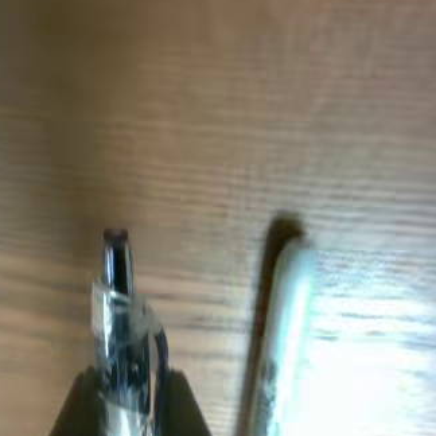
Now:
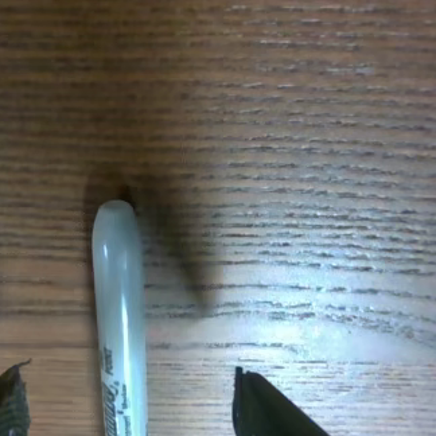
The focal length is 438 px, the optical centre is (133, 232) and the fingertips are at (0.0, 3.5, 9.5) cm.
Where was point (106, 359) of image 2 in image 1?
[270, 369]
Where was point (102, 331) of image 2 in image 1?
[274, 343]
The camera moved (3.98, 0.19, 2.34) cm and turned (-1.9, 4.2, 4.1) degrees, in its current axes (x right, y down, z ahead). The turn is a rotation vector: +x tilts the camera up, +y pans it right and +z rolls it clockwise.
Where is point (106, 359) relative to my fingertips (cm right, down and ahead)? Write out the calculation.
In image 1: (270, 369)
Lens distortion: small
Without the rotation = (270, 369) rotated by (1.9, -4.2, -4.1) degrees = (243, 342)
Shift in x = 243 - 106 = 137 px
Pixels from centre = 243 - 133 = 110 px
Depth = (focal length × move right - pixels from centre × move ahead) / shift = (438 × 3.98 - 110 × 2.34) / 137 = (1743.24 - 257.4) / 137 = 1485.84 / 137 = 10.8 cm
Right of the camera = (x - centre x) × depth / focal length = (106 - 133) × 10.8 / 438 = -0.7 cm
Down from the camera = (y - centre y) × depth / focal length = (359 - 232) × 10.8 / 438 = 3.1 cm
From the fingertips = (right, down, depth) - fingertips = (-0.7, 3.1, 10.8) - (0.0, 3.5, 9.5) = (-0.7, -0.4, 1.3) cm
Between the fingers? maybe
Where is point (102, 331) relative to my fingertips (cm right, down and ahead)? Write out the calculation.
In image 1: (274, 343)
Lens distortion: small
Without the rotation = (274, 343) rotated by (1.9, -4.2, -4.1) degrees = (245, 317)
Shift in x = 245 - 102 = 143 px
Pixels from centre = 245 - 133 = 112 px
Depth = (focal length × move right - pixels from centre × move ahead) / shift = (438 × 3.98 - 112 × 2.34) / 143 = (1743.24 - 262.08) / 143 = 1481.16 / 143 = 10.4 cm
Right of the camera = (x - centre x) × depth / focal length = (102 - 133) × 10.4 / 438 = -0.7 cm
Down from the camera = (y - centre y) × depth / focal length = (331 - 232) × 10.4 / 438 = 2.4 cm
From the fingertips = (right, down, depth) - fingertips = (-0.7, 2.4, 10.4) - (0.0, 3.5, 9.5) = (-0.7, -1.1, 0.9) cm
Between the fingers? maybe
